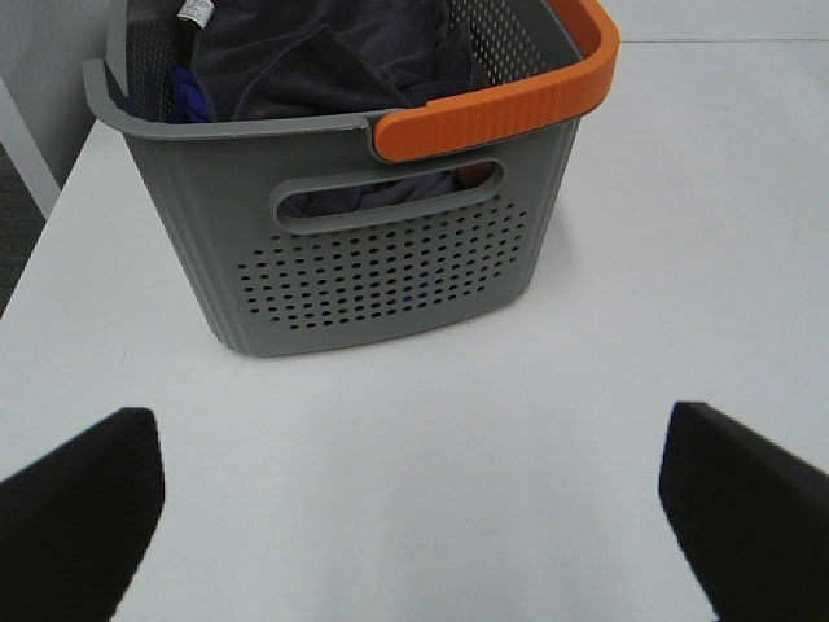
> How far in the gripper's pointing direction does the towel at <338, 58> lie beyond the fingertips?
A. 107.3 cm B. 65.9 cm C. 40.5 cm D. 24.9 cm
C.
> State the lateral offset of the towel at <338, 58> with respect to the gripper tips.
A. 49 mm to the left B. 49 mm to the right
A.
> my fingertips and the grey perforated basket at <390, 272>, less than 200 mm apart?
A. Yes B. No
B.
